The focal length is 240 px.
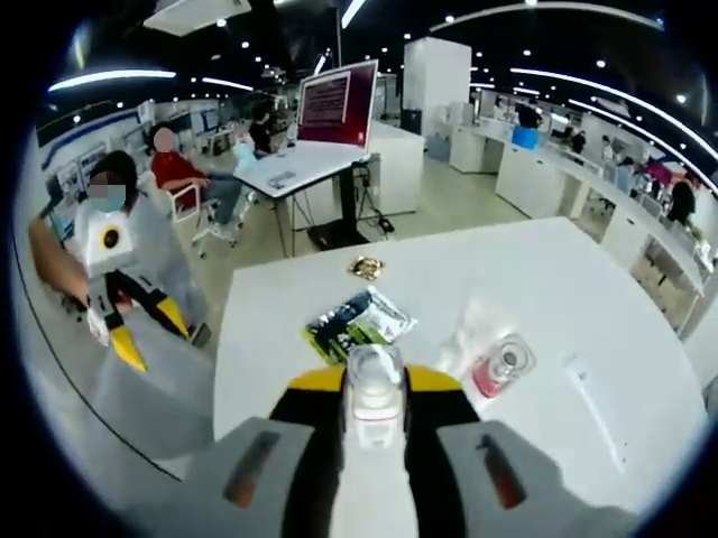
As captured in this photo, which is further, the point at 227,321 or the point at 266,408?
the point at 227,321

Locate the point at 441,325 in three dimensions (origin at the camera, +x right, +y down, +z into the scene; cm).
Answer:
(11.5, 10.7, 37.6)

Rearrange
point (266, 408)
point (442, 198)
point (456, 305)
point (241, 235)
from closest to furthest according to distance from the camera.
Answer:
point (266, 408) < point (456, 305) < point (241, 235) < point (442, 198)

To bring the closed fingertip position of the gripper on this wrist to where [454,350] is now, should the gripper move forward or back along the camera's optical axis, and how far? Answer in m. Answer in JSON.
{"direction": "forward", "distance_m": 0.088}

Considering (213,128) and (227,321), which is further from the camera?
(213,128)

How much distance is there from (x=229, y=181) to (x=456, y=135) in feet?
10.619

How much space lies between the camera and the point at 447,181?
118.37 inches

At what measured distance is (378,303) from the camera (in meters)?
0.412

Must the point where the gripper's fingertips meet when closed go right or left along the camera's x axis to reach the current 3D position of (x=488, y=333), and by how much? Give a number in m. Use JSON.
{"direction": "right", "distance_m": 0.088}

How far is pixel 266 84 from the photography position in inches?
150.68

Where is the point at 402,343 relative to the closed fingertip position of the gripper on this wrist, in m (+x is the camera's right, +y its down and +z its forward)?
(0.034, 0.071, 0.222)

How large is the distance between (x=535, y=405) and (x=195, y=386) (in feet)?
1.733

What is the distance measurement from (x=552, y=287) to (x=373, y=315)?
0.423 m

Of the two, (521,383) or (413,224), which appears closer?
(521,383)

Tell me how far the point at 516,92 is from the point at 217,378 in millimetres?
6125

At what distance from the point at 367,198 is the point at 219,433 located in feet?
7.157

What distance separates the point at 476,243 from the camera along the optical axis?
564 mm

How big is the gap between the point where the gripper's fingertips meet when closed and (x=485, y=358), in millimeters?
113

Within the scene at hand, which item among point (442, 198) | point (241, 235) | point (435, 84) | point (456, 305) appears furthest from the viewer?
point (435, 84)

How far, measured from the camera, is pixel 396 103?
4458mm

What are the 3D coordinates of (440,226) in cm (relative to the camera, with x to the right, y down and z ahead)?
(60.2, -32.0, 204.2)

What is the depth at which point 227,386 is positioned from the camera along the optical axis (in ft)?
0.898

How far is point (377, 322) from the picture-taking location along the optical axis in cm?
38.0

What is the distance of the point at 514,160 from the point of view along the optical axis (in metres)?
2.235

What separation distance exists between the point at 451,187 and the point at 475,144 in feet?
3.351

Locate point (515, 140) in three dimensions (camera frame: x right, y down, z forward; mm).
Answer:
(1720, -1478, 2185)

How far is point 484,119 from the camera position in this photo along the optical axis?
2.670 metres
